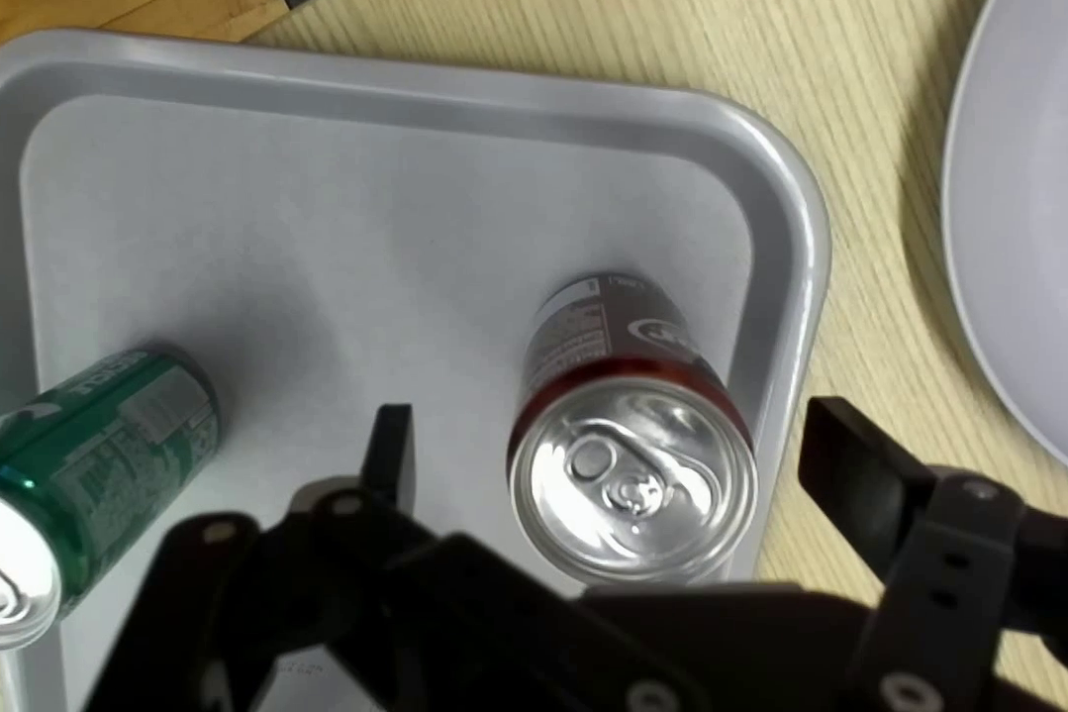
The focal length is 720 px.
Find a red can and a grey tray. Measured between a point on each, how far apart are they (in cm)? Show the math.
Red can: pixel (633, 426), depth: about 15.1 cm
Grey tray: pixel (376, 186), depth: about 24.5 cm
Gap in the image plane: about 9.7 cm
Depth gap = 24.5 - 15.1 = 9.4 cm
Straight-line distance = sqrt(gap in the image plane^2 + depth gap^2) = sqrt(9.7^2 + 9.4^2) = 13.5 cm
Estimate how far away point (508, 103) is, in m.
0.220
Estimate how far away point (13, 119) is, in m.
0.247
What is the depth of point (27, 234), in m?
0.262
